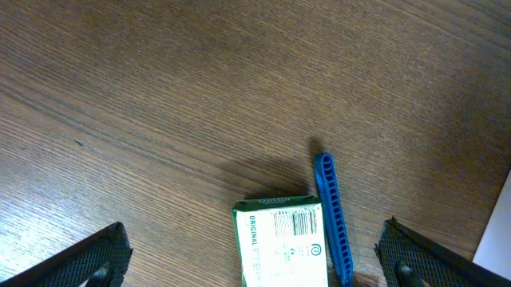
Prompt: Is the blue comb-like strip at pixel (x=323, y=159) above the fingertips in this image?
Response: Yes.

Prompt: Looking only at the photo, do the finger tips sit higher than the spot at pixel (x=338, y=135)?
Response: No.

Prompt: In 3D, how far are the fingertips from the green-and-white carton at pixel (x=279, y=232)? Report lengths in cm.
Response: Approx. 6.4 cm.

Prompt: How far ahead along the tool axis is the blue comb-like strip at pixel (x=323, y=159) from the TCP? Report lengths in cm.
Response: Approx. 8.2 cm.

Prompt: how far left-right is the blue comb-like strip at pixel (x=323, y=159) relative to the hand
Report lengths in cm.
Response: Right by 4.6 cm.

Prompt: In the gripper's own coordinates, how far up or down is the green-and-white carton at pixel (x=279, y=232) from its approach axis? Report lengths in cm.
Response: Down by 4.3 cm.

